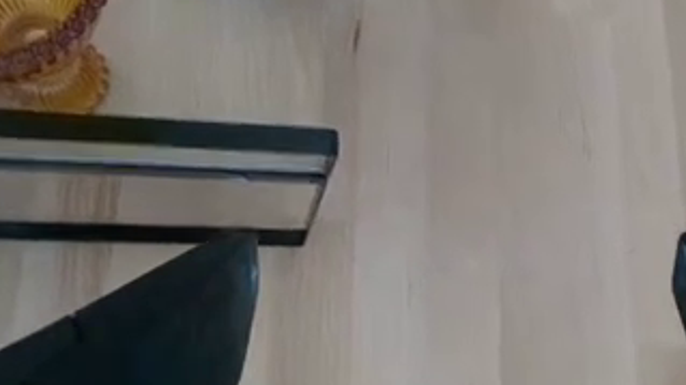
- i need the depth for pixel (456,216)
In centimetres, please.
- About 45.0 centimetres
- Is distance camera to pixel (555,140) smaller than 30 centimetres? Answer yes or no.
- No
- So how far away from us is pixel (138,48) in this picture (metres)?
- About 0.294 metres
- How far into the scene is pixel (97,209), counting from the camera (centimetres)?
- About 42.3 centimetres
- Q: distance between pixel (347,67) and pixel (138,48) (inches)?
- About 7.6 inches
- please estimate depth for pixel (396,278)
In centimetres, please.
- About 43.5 centimetres
